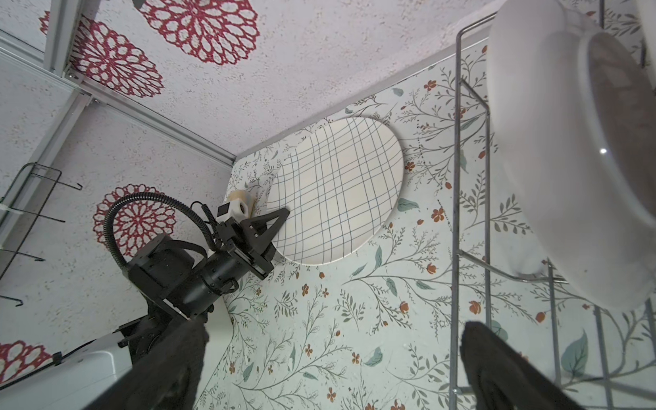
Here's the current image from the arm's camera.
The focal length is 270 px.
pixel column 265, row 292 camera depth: 51.5 centimetres.
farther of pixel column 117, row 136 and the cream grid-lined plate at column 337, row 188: Pixel column 117, row 136.
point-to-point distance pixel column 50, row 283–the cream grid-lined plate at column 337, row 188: 61.3 centimetres.
